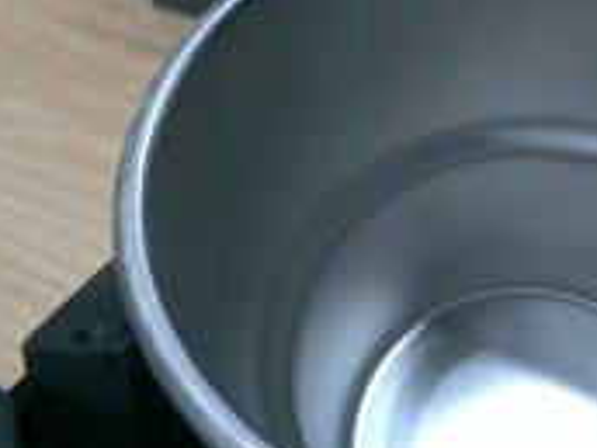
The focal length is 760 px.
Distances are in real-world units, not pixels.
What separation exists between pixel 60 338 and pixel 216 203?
0.018m

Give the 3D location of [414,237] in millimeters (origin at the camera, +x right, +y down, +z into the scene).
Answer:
(16, 2, 104)

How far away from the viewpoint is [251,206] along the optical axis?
84 millimetres

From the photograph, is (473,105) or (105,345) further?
(473,105)

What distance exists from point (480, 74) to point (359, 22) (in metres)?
0.018

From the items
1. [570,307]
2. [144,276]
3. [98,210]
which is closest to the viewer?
[144,276]

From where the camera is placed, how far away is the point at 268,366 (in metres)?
0.089

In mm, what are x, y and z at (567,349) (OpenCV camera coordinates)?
(40, 19, 108)

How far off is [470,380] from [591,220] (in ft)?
0.098

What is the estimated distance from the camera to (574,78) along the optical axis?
0.090 metres

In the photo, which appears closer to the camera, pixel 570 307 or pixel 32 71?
pixel 570 307

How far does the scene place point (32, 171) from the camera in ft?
0.839

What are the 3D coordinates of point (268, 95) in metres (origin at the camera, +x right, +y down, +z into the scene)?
(-0.003, -0.014, 0.082)

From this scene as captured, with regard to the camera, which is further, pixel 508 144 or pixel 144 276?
pixel 508 144

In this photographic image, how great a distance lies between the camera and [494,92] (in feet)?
0.307

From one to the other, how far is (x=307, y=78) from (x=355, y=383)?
45 millimetres

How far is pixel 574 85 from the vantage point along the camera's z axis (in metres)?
0.091

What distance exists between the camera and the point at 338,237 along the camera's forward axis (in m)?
0.099

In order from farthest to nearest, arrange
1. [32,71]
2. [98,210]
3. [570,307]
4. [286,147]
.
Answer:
[32,71] → [98,210] → [570,307] → [286,147]

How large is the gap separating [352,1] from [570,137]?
3.4 cm

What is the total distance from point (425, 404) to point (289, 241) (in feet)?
0.116

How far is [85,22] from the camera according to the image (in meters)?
0.299

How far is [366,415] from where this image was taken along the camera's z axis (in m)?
0.109
